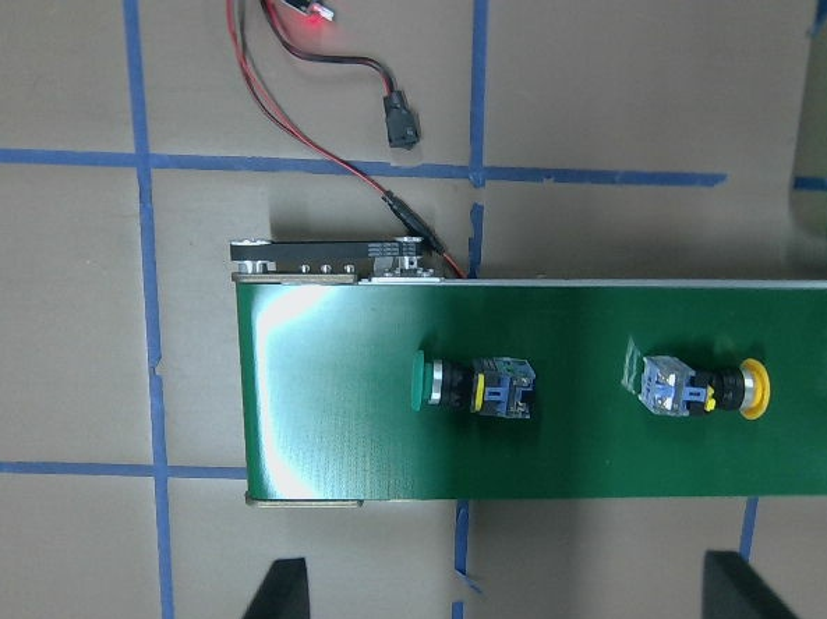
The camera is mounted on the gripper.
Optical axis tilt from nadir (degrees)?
~10°

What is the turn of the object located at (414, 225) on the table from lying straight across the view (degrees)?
~44°

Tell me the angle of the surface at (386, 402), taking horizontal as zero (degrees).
~0°

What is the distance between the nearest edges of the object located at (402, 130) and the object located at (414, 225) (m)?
~0.031 m

